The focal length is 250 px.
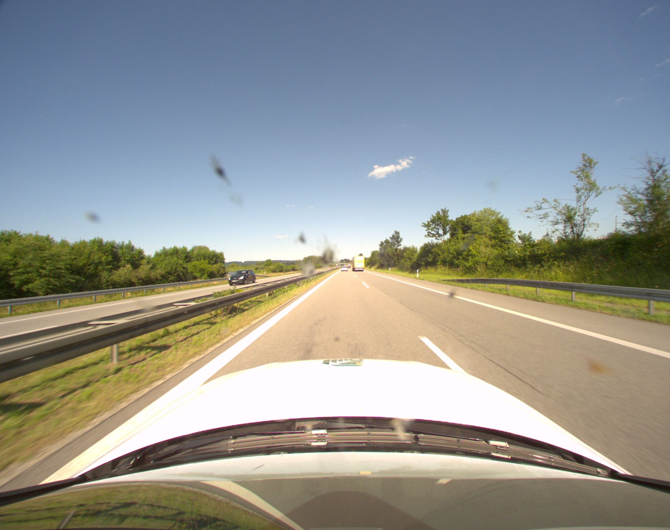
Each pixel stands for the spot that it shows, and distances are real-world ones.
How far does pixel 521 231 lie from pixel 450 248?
1292 centimetres

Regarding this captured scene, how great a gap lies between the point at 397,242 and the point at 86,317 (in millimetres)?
55175

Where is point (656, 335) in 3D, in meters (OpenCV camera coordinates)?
(6.64, 1.48, 5.25)

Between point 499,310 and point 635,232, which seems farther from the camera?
point 635,232

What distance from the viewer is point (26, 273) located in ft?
67.4

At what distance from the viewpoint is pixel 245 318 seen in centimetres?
738

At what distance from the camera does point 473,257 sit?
81.2 feet

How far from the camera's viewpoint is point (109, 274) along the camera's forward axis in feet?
91.2

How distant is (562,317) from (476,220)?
5561 centimetres

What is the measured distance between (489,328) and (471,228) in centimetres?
5854

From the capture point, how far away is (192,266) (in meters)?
43.7

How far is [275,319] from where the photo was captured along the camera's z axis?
726 centimetres

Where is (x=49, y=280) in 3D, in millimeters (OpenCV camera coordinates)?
(-24248, 1400, 20945)

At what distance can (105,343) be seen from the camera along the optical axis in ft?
11.6

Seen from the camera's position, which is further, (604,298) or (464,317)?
(604,298)

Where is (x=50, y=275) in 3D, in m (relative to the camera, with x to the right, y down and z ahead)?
(-24.79, 1.01, 21.50)

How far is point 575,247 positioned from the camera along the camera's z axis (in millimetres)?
14871

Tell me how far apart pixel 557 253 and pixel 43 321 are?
25331mm

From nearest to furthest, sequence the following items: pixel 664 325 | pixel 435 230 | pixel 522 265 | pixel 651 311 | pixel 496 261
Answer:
pixel 664 325
pixel 651 311
pixel 522 265
pixel 496 261
pixel 435 230

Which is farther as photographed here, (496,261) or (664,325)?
(496,261)

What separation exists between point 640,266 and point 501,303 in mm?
7076

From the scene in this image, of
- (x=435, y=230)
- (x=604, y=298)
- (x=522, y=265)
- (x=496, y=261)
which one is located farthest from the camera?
(x=435, y=230)

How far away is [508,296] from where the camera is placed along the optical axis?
37.8 ft
